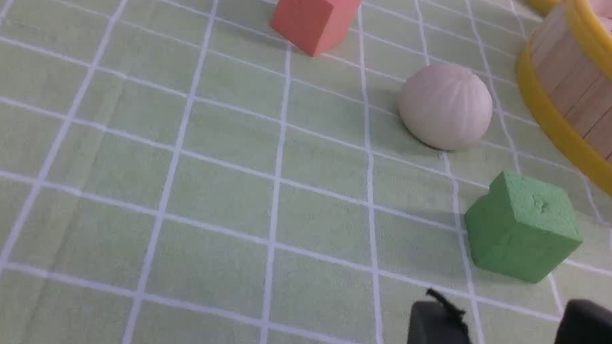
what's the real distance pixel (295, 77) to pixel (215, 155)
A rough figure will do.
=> 8 cm.
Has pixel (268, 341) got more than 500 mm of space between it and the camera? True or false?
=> False.
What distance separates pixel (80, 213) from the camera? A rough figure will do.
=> 23 cm.
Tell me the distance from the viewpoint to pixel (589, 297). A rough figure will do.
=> 31 cm.
